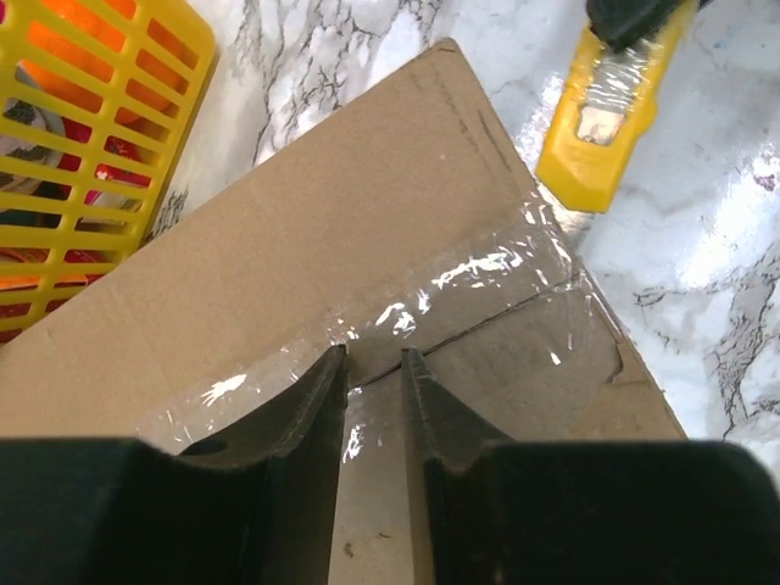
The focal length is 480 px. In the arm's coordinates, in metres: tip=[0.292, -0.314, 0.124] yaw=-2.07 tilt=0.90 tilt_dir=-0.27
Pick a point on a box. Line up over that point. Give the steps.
Box: at (396, 230)
Spot straight below the gripper: (376, 356)
Offset right in the image ≈ 0.007 m
Offset up in the image ≈ 0.039 m
Image right, in the arm's axes = (cos(yaw), sin(yaw)) = (cos(-2.07), sin(-2.07)) = (-0.479, -0.878)
Image up, in the arm's axes = (-sin(yaw), cos(yaw)) = (0.878, -0.479)
Move = offset right * image right + offset up * image up = 0.007 * (-0.479, -0.878) + 0.039 * (0.878, -0.479) = (0.031, -0.025) m
Goal = tip + move = (0.292, -0.314) + (0.031, -0.025) = (0.323, -0.339) m
Length of the move = sqrt(0.031^2 + (-0.025)^2) = 0.040 m
Lined up before moving (within 0.02 m)? 0.040 >= 0.02, so no
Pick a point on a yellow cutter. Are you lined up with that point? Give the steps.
Yellow cutter: at (607, 109)
Spot straight below the gripper: (376, 356)
Offset right in the image ≈ 0.066 m
Offset up in the image ≈ 0.065 m
Image right, in the arm's axes = (cos(yaw), sin(yaw)) = (cos(-2.07), sin(-2.07)) = (-0.479, -0.878)
Image up, in the arm's axes = (-sin(yaw), cos(yaw)) = (0.878, -0.479)
Move = offset right * image right + offset up * image up = 0.066 * (-0.479, -0.878) + 0.065 * (0.878, -0.479) = (0.025, -0.089) m
Goal = tip + move = (0.292, -0.314) + (0.025, -0.089) = (0.317, -0.403) m
Length of the move = sqrt(0.025^2 + (-0.089)^2) = 0.092 m
Lined up (within 0.02 m)? 0.092 >= 0.02, so no
